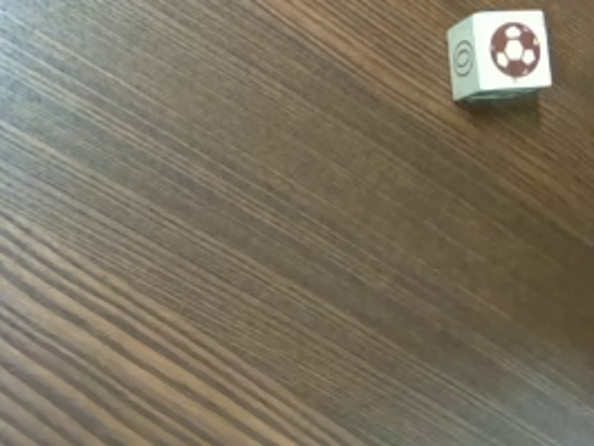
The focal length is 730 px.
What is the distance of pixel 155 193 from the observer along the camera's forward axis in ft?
0.921

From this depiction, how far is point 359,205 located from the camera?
29.5 centimetres

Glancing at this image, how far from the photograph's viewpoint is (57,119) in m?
0.274

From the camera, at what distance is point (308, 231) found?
0.957 ft

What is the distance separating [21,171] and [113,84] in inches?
1.87

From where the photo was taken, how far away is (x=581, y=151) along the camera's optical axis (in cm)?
31.3

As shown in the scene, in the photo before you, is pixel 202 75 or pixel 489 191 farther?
pixel 489 191

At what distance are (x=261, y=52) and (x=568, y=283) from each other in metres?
0.162

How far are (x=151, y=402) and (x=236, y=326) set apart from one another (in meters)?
0.043

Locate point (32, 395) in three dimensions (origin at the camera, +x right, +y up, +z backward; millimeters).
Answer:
(-98, -63, -273)

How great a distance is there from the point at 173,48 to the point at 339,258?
106 mm

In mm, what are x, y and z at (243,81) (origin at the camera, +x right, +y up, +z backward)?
(-22, 56, -286)

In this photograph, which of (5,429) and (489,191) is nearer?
(5,429)

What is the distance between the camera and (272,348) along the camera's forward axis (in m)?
0.289

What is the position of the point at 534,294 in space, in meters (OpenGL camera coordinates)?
(0.100, -0.030, -0.309)

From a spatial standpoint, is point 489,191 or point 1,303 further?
point 489,191

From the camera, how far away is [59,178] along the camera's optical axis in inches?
10.80

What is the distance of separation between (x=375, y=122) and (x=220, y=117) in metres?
0.063

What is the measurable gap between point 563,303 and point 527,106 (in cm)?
8.5

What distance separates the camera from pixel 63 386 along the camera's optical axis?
27.5cm

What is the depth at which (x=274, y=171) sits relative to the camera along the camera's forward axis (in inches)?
11.38
